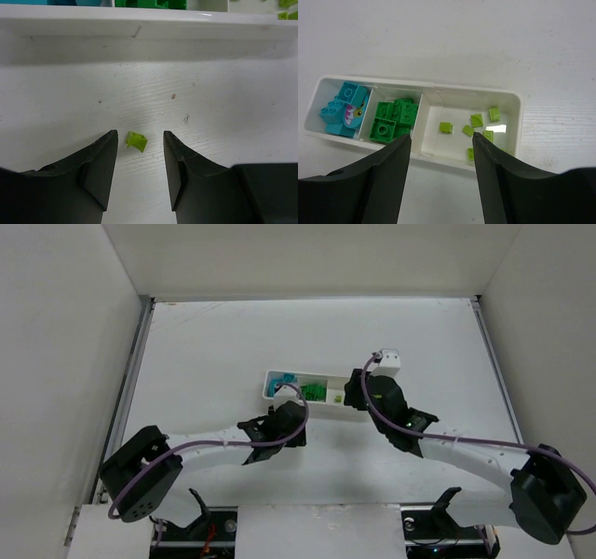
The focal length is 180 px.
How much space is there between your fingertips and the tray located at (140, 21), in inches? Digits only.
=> 3
